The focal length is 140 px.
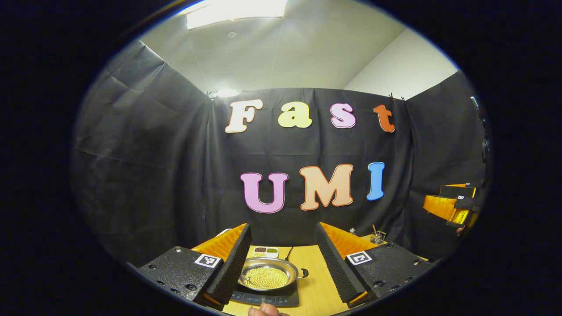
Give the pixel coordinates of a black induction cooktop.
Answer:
(265, 299)

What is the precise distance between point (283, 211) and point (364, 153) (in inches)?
26.09

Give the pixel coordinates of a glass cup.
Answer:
(377,237)

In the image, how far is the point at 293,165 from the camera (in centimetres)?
83.5

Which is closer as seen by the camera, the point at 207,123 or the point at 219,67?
the point at 207,123

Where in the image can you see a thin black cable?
(291,249)

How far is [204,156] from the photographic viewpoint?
0.929m

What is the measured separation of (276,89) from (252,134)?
51.4 cm

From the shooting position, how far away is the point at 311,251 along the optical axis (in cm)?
68.0

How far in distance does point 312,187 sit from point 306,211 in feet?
0.570

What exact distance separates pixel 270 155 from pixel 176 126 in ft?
2.178

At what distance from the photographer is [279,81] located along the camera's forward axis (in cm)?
227.5

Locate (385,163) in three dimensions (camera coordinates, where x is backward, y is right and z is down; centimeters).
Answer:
(-79.2, 73.2, 2.6)

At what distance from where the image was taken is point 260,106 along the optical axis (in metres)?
0.991

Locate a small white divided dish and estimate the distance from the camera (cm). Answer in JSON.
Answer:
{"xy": [265, 251], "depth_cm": 67.0}

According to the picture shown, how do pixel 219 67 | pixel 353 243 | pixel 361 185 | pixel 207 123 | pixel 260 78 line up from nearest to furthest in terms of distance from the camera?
pixel 353 243, pixel 361 185, pixel 207 123, pixel 219 67, pixel 260 78

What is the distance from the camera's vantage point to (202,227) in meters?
0.759

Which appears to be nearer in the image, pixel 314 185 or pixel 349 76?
pixel 314 185

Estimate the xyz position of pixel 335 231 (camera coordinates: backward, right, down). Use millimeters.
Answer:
(-115, 54, 80)

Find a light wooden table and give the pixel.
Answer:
[314, 292]

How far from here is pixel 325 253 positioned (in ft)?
0.321

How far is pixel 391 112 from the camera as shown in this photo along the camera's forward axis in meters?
0.821
